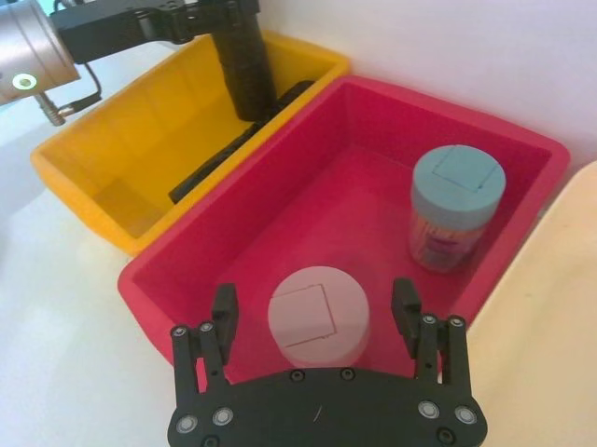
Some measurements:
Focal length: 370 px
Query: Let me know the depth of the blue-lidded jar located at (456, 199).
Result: The blue-lidded jar located at (456, 199) sits about 203 mm away.
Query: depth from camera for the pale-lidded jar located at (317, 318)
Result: It's roughly 177 mm from the lens.
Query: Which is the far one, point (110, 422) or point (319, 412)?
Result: Looks like point (110, 422).
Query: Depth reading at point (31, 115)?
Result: It's about 474 mm away.
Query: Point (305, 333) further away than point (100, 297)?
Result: no
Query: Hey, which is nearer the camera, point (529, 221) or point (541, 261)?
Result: Going with point (529, 221).
